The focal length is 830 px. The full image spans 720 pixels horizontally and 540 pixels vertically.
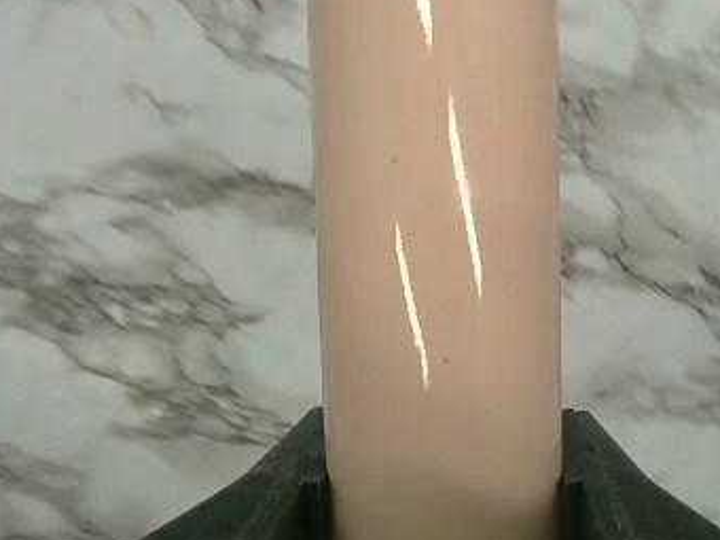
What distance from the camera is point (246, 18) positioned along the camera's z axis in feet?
1.22

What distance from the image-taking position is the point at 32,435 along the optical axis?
0.33 metres

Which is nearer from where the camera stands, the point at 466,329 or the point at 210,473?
the point at 466,329

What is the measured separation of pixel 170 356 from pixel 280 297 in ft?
0.15

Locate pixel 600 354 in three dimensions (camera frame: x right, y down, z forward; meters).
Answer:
(0.096, 0.034, 0.322)

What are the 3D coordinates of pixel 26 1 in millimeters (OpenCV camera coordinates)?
(-137, -111, 377)

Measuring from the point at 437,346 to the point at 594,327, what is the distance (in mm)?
241

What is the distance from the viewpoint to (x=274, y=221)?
1.130ft

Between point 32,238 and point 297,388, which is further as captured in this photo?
point 32,238

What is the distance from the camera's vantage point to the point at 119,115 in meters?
0.36

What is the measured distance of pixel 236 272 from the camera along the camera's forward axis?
13.35 inches

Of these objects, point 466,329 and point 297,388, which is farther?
point 297,388

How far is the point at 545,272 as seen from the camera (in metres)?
0.10

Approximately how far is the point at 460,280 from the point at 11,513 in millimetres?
272

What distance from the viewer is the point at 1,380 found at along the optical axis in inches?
13.07

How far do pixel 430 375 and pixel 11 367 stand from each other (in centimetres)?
27.2

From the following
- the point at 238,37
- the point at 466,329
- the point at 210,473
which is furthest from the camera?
the point at 238,37

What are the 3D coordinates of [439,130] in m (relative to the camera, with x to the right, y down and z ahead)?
(0.010, -0.017, 0.100)

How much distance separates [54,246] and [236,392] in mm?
92

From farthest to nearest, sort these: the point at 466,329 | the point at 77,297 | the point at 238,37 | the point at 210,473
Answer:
1. the point at 238,37
2. the point at 77,297
3. the point at 210,473
4. the point at 466,329

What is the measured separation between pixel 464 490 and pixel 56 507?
0.26 metres

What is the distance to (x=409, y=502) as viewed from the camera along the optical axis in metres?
0.10

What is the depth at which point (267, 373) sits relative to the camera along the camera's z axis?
32.7cm
